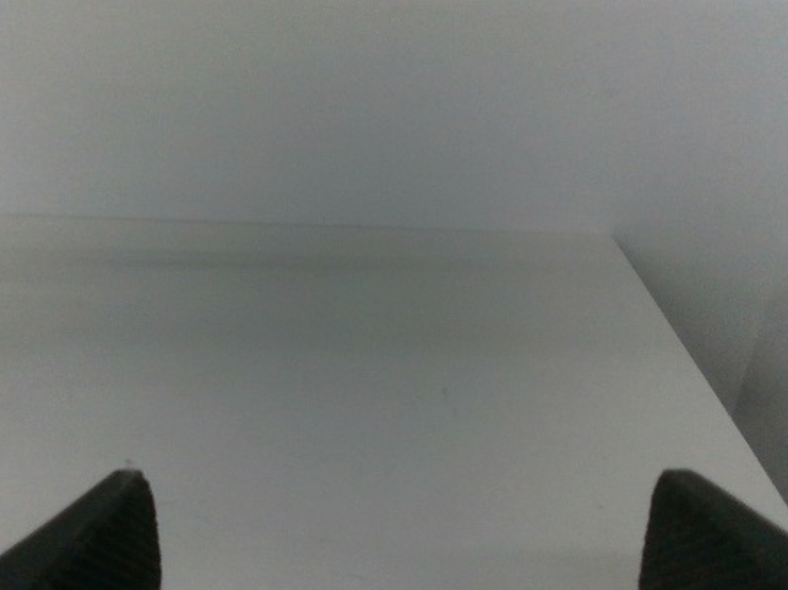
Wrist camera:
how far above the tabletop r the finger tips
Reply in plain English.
The tool tip's height over the tabletop is 16.0cm.

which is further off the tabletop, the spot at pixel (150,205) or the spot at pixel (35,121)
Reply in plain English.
Of the spot at pixel (150,205) and the spot at pixel (35,121), the spot at pixel (35,121) is higher.

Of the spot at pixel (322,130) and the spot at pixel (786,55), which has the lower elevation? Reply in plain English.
The one that's lower is the spot at pixel (322,130).

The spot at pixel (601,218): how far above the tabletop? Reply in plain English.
The spot at pixel (601,218) is 1.8cm above the tabletop.

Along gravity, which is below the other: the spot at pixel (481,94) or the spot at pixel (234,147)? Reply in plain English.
The one that's lower is the spot at pixel (234,147).

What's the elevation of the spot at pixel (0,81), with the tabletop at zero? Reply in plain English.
Measured up from the tabletop, the spot at pixel (0,81) is at 10.9cm.

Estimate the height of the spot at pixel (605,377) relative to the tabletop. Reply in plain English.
The spot at pixel (605,377) is 0.0cm above the tabletop.

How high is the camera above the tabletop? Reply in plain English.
The camera is 24.4cm above the tabletop.

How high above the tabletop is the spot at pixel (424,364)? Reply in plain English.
The spot at pixel (424,364) is 0.0cm above the tabletop.

